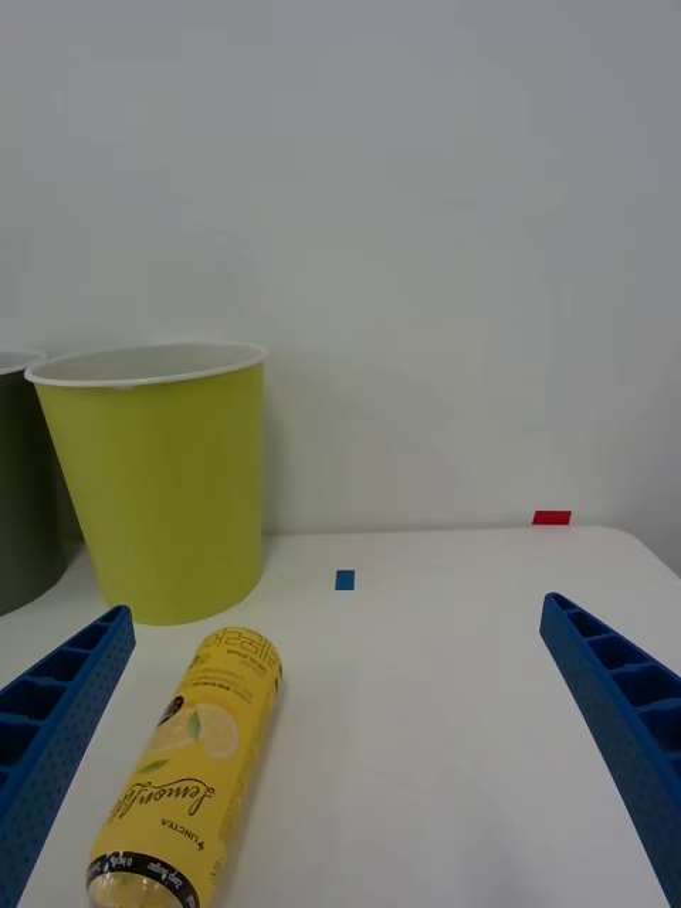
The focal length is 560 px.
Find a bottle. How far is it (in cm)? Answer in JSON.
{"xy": [176, 820], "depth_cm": 26.2}
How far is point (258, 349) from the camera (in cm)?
52.7
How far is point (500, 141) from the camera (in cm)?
51.0
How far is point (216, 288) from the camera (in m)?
0.560
